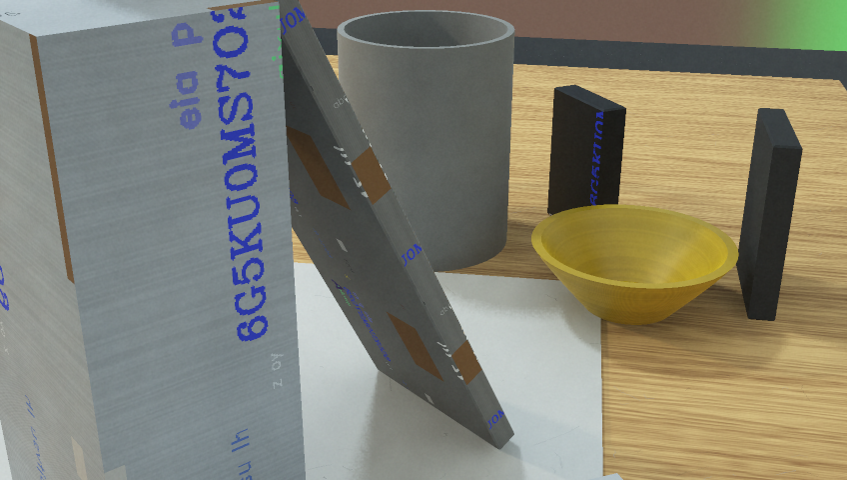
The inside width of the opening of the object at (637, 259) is 3.0 inches.
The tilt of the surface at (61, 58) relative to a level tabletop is 90°.
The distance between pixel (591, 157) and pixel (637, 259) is 2.3 inches.
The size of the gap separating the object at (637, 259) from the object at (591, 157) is 0.8 inches.
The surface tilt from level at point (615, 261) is 49°.
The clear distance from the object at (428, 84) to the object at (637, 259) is 1.2 inches.
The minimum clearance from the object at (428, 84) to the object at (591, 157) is 1.2 inches.
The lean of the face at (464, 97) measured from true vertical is 0°.
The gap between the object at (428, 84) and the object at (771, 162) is 4.2 inches.
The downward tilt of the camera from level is 24°.
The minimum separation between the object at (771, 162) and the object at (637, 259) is 0.3 inches.
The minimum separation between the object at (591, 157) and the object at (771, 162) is 2.3 inches.
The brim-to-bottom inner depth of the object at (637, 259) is 1.0 inches.
